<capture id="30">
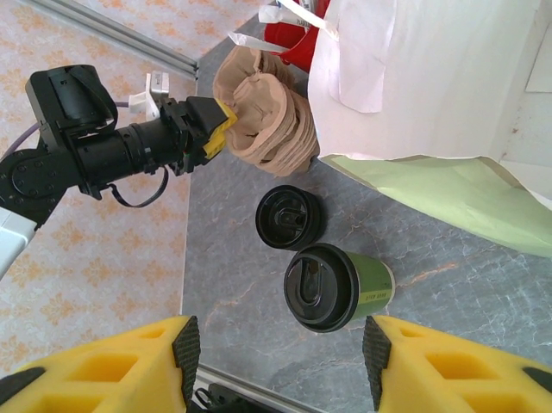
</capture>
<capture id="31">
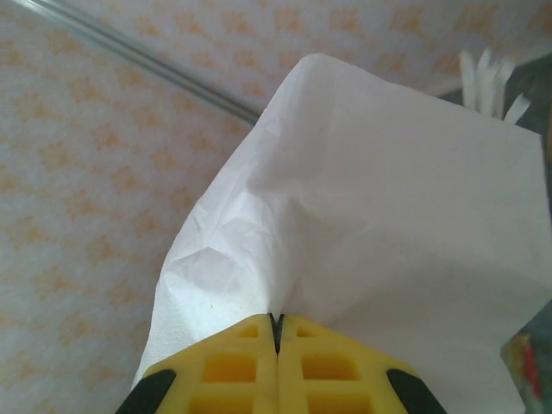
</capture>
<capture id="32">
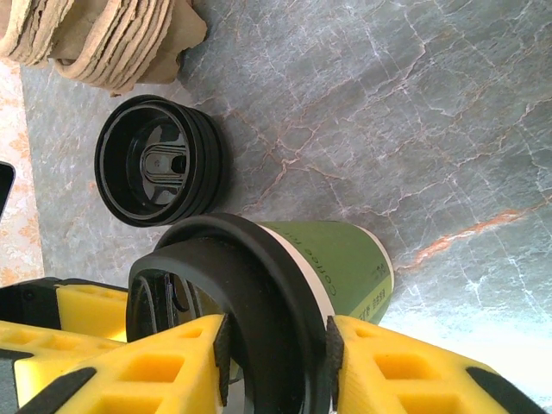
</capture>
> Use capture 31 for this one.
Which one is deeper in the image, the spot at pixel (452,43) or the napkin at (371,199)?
spot at pixel (452,43)
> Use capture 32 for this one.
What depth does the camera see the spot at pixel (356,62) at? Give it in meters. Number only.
0.197
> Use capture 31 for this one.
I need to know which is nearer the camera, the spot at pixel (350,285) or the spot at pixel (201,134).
spot at pixel (350,285)
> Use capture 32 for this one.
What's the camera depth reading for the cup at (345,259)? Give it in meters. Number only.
0.141
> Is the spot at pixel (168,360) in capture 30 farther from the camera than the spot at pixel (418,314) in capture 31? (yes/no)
No
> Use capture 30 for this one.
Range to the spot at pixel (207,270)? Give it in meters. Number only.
0.686
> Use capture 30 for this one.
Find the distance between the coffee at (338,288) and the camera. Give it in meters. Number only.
0.311
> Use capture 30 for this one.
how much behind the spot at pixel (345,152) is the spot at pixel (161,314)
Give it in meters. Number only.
0.630
